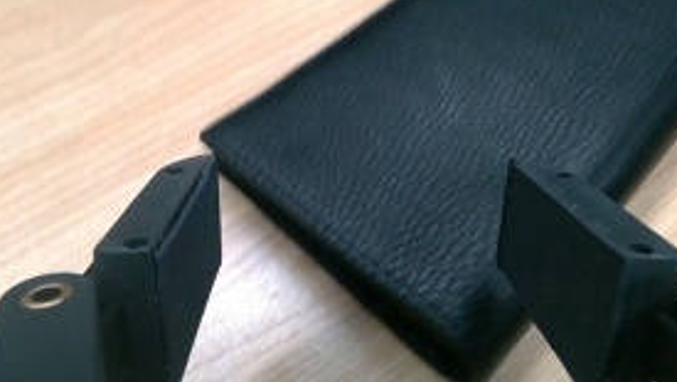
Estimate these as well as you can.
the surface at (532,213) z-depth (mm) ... 91
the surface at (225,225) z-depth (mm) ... 150
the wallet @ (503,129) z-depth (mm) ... 156
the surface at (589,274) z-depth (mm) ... 76
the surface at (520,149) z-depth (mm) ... 146
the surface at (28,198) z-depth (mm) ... 152
